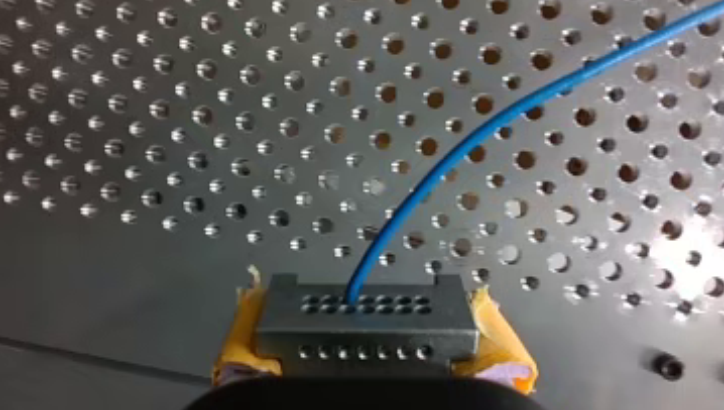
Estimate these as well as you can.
How far away from the viewer does the spot at (x=606, y=281) sit?

24.9 centimetres

How far away from the viewer does the tabletop at (x=79, y=118) sit?

27.9 centimetres

How far away from the viewer does the spot at (x=55, y=243) sit?

28.4 centimetres

How far away from the viewer does the spot at (x=678, y=1) sit?

24.1 centimetres

How far away from the viewer does the spot at (x=73, y=23) sit?

27.7 centimetres

How far away from the viewer does the spot at (x=480, y=75) sit?

25.2 centimetres

How far is the spot at (x=111, y=338) from where the picture was taken?

28.2 centimetres

